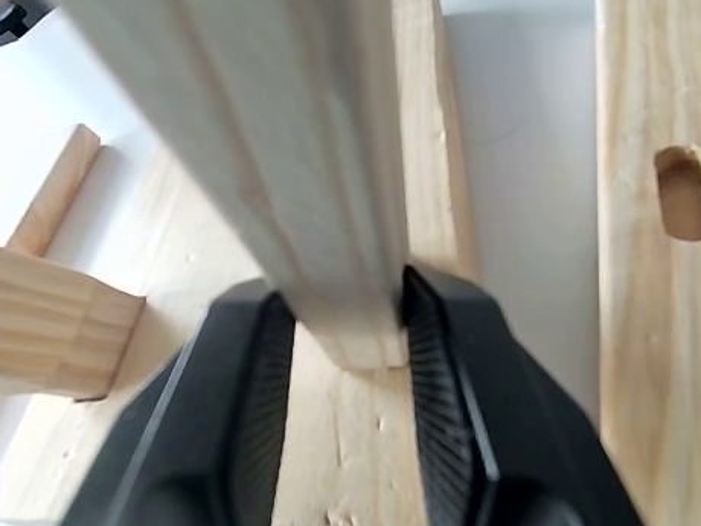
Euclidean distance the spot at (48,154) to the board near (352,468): 0.29 meters
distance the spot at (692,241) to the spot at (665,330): 0.03 meters
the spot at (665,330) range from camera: 0.11 meters
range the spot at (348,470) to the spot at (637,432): 0.06 meters
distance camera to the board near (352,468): 0.11 meters
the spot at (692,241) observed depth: 0.12 meters
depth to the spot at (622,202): 0.13 meters
